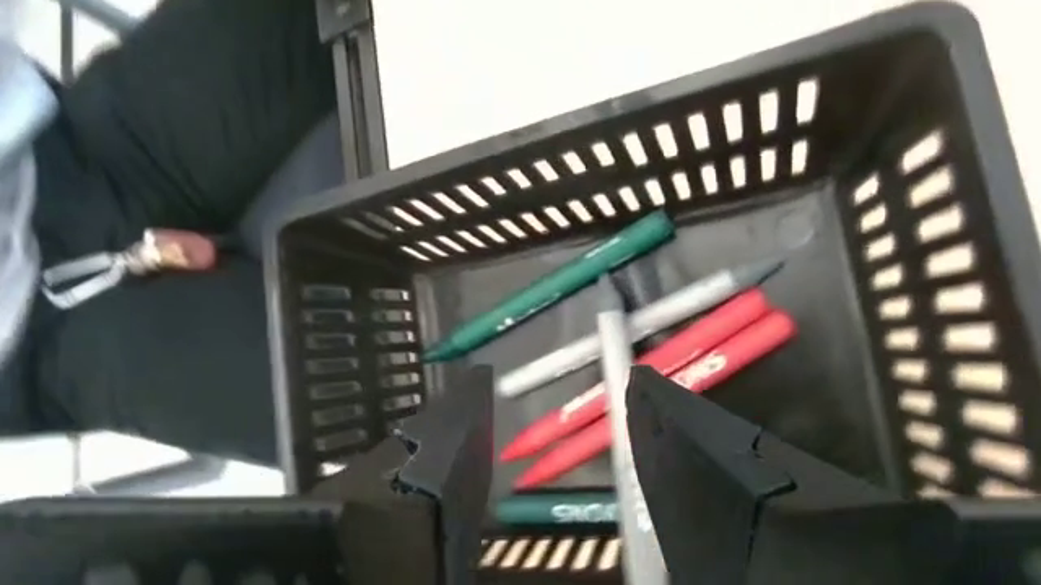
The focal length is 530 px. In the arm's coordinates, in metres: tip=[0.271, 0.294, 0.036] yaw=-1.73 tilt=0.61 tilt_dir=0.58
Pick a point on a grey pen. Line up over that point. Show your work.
Grey pen: at (612, 350)
Going straight down, the gripper lands at: (613, 375)
Error right in the picture ~ 0.000 m
Error up in the picture ~ 0.007 m
Picture right, in the arm's axes = (cos(yaw), sin(yaw)) = (cos(-1.73), sin(-1.73)) = (-0.159, -0.987)
Picture up, in the arm's axes = (-sin(yaw), cos(yaw)) = (0.987, -0.159)
Move = error right * picture right + error up * picture up = 0.000 * (-0.159, -0.987) + 0.007 * (0.987, -0.159) = (0.007, -0.001) m
New position = tip + move = (0.271, 0.294) + (0.007, -0.001) = (0.278, 0.293) m
Length of the move = sqrt(0.007**2 + (-0.001)**2) = 0.007 m
Lined up to begin with (within 0.02 m)? 0.007 < 0.02, so yes
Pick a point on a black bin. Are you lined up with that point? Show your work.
Black bin: at (818, 153)
Going straight down, the gripper lands at: (613, 375)
Error right in the picture ~ 0.050 m
Error up in the picture ~ 0.054 m
Picture right, in the arm's axes = (cos(yaw), sin(yaw)) = (cos(-1.73), sin(-1.73)) = (-0.159, -0.987)
Picture up, in the arm's axes = (-sin(yaw), cos(yaw)) = (0.987, -0.159)
Move = error right * picture right + error up * picture up = 0.050 * (-0.159, -0.987) + 0.054 * (0.987, -0.159) = (0.045, -0.058) m
New position = tip + move = (0.271, 0.294) + (0.045, -0.058) = (0.316, 0.236) m
Length of the move = sqrt(0.045**2 + (-0.058)**2) = 0.073 m
Lined up (within 0.02 m)? 0.073 >= 0.02, so no
